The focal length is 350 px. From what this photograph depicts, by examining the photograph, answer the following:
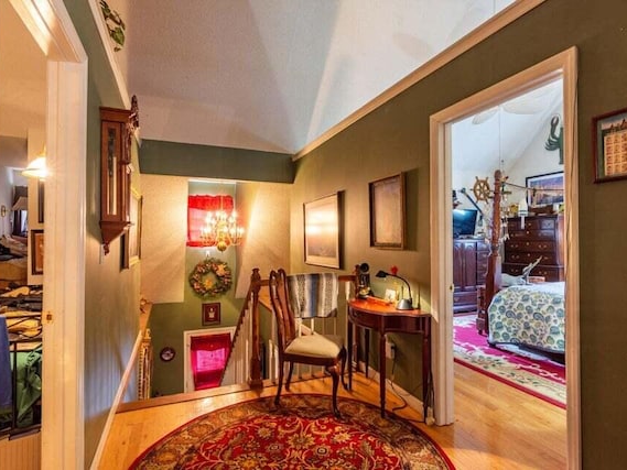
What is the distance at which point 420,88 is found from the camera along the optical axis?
2.60 meters

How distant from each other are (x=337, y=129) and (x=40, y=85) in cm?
253

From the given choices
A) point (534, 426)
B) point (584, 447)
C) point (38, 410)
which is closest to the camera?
point (584, 447)

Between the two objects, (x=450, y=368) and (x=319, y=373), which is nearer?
(x=450, y=368)

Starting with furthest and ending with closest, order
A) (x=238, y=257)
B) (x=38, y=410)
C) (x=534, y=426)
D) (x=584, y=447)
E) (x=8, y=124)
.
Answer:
(x=238, y=257) → (x=8, y=124) → (x=534, y=426) → (x=38, y=410) → (x=584, y=447)

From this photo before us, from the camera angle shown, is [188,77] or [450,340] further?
[188,77]

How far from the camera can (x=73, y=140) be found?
1634 mm

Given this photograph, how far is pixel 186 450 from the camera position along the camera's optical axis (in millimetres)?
2131

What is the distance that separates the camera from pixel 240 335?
4956 millimetres

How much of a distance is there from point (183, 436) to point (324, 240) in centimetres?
243

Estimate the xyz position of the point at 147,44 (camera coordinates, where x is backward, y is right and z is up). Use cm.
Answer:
(-329, -153, 176)

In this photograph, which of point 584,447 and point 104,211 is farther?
point 104,211

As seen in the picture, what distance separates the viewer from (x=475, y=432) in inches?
91.0

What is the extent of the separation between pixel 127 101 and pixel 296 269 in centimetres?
295

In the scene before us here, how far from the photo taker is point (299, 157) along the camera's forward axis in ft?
16.2

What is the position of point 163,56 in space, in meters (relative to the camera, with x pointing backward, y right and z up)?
(-3.44, -1.44, 1.72)

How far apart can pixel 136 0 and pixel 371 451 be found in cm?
379

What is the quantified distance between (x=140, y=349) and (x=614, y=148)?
4846 mm

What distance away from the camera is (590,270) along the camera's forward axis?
5.06ft

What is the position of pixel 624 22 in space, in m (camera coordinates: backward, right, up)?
(-1.41, 1.27, 0.87)

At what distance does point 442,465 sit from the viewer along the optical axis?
1963 millimetres

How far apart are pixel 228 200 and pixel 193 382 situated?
3.64 m

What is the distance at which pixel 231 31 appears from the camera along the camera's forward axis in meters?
3.35
